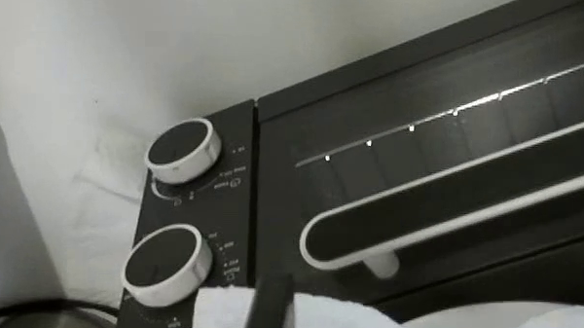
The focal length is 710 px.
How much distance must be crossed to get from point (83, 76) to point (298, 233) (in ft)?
0.657

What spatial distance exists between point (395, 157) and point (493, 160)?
9.6cm

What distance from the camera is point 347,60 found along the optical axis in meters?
0.448

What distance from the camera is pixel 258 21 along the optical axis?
0.438m

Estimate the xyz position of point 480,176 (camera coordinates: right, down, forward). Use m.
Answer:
(0.070, 0.005, 0.262)

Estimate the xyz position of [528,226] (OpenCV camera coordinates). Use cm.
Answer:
(9.4, 2.5, 27.8)

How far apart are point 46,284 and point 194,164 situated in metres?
0.231

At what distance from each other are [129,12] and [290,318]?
1.107 feet

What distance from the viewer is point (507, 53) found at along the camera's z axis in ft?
1.264

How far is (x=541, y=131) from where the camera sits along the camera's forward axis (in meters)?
0.334

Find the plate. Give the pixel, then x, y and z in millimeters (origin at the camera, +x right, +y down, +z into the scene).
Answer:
(475, 321), at (70, 60, 264)

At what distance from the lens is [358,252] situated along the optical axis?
0.863ft

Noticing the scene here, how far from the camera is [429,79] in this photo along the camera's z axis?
394 mm

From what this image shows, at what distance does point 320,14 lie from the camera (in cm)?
43.3

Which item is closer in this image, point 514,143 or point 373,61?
point 514,143

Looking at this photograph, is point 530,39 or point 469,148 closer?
point 469,148

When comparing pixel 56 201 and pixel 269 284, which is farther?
pixel 56 201

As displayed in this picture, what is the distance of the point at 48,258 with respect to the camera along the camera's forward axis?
540 millimetres
